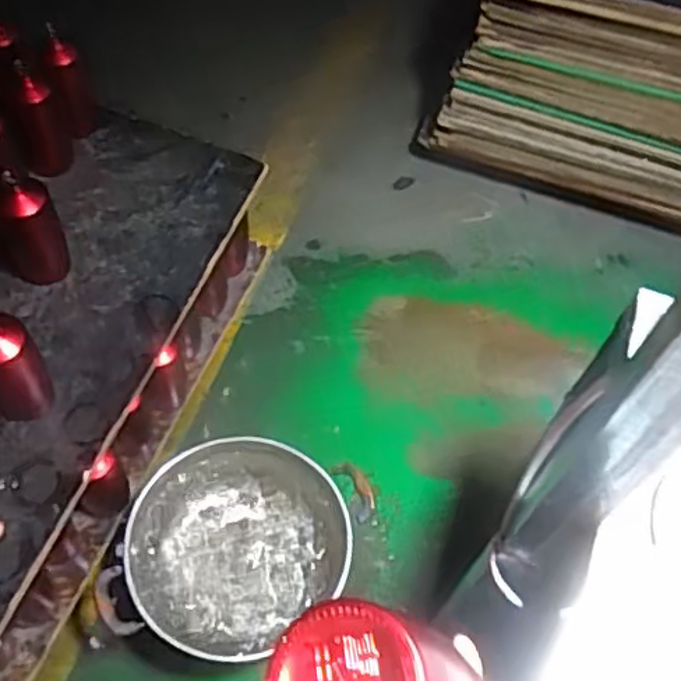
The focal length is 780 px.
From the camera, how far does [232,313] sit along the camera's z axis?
1.434 m

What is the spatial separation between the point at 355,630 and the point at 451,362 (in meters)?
1.221

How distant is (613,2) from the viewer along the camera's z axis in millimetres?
1334

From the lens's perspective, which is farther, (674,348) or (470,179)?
(470,179)

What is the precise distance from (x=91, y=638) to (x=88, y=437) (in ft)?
1.277

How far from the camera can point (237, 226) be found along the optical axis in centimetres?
128.5

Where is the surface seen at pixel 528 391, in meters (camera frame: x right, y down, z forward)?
(0.374, 0.101, 1.558)

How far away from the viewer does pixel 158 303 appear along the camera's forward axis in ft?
3.953

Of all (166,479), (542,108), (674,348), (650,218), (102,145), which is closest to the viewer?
(674,348)

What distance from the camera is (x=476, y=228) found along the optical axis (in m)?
1.720

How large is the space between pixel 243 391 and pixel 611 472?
40.31 inches

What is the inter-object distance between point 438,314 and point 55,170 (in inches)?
30.54

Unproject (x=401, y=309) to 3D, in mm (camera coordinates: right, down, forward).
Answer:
(124, -64, 1597)

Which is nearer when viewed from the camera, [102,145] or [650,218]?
[102,145]

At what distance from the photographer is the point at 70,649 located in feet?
4.017

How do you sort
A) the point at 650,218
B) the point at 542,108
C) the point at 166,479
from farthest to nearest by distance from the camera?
the point at 650,218 > the point at 542,108 > the point at 166,479

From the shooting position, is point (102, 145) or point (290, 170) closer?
point (102, 145)

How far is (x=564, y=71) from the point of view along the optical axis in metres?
1.476

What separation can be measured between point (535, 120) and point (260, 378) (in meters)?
0.757

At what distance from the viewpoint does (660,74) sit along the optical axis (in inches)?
56.44

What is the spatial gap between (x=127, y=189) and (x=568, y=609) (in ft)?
3.071

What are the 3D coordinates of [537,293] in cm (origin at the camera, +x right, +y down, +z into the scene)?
(43.9, -10.4, 174.2)

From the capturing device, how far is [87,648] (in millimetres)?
1246
